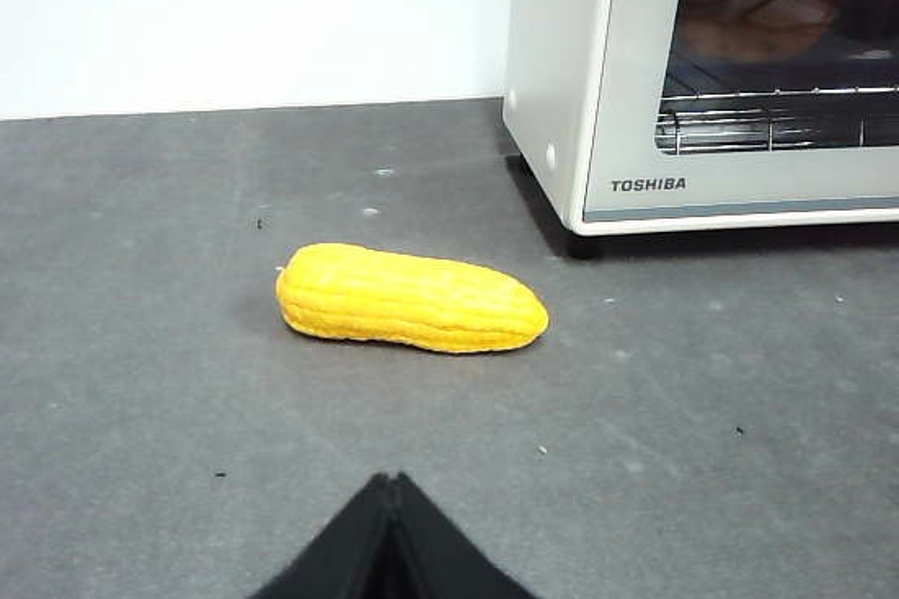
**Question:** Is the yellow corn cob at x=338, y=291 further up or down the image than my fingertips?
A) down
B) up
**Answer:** B)

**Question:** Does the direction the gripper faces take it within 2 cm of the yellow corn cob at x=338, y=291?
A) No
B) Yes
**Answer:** A)

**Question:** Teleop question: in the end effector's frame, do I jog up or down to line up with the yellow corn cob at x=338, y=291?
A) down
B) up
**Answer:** A)

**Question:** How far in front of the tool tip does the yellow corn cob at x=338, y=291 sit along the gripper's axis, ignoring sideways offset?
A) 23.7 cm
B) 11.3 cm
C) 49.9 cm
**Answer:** A)

